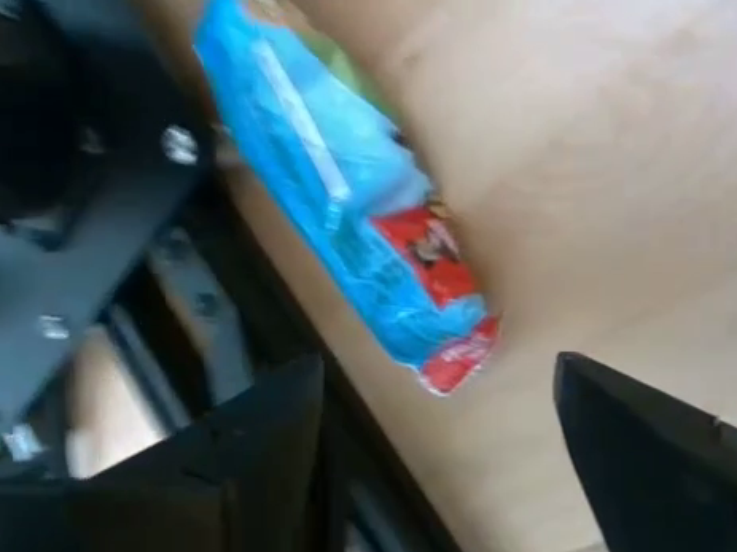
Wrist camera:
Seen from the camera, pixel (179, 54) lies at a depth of eighteen centimetres.
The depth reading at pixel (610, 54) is twelve centimetres.
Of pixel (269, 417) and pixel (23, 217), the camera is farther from pixel (23, 217).
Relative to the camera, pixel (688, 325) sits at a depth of twelve centimetres.
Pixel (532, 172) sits fourteen centimetres from the camera.
